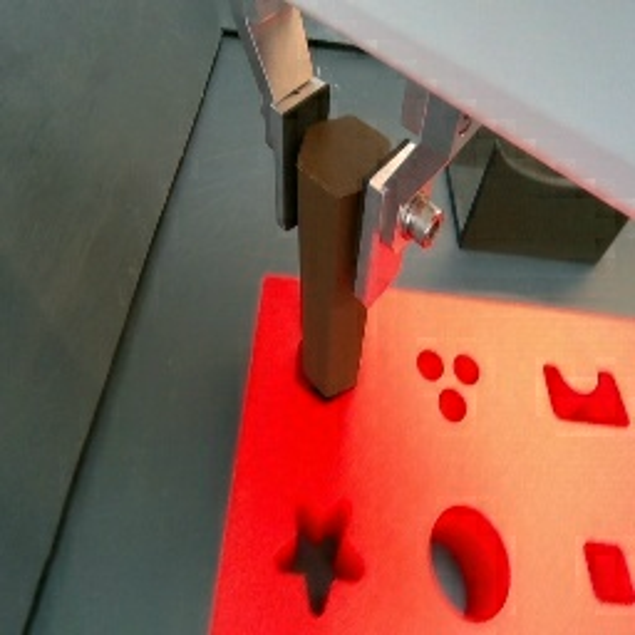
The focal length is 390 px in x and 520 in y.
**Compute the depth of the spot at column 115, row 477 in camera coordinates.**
approx. 9.0 inches

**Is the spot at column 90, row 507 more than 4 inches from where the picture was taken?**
yes

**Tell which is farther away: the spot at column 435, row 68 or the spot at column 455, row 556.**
the spot at column 455, row 556

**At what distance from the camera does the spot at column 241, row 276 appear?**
approx. 11.8 inches

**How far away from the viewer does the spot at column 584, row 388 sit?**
approx. 8.4 inches

